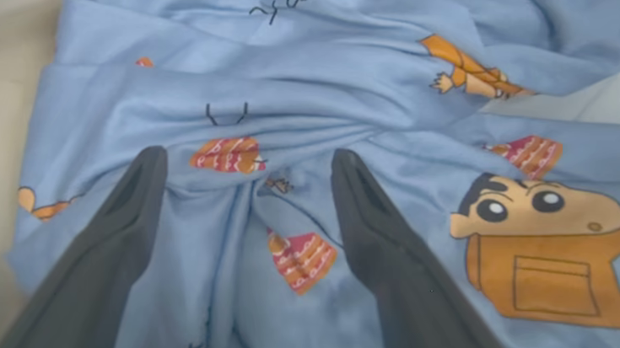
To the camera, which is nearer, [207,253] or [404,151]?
[207,253]

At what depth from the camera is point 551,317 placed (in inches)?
5.12

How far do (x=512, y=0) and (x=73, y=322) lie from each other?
15.2 cm

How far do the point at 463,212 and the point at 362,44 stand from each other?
61 mm

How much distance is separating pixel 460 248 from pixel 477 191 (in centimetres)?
1.9

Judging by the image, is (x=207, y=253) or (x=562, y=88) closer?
(x=207, y=253)

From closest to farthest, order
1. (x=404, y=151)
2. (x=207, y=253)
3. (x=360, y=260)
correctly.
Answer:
(x=360, y=260) → (x=207, y=253) → (x=404, y=151)

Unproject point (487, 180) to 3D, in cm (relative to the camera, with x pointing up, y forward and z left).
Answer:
(-0.2, 14.0, -5.5)

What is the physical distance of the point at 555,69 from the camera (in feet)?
0.449

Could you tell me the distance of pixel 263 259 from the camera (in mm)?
126

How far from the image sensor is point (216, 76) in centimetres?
12.9

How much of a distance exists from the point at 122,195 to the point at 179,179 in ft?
0.108

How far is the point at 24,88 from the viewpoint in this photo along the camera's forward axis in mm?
145

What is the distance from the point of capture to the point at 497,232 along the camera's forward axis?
0.134m

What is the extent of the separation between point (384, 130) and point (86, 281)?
0.313 feet

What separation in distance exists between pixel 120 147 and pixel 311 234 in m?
0.062

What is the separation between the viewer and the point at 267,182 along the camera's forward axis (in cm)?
12.7

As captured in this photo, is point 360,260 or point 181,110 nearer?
point 360,260

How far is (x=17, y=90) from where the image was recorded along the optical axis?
0.142m

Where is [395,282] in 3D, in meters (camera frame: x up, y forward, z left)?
(-0.018, 0.076, -0.014)

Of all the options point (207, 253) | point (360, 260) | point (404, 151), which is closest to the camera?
point (360, 260)

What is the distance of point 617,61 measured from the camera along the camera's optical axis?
0.435 feet

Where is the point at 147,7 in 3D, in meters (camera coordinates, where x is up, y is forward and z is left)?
(0.058, 0.135, 0.057)
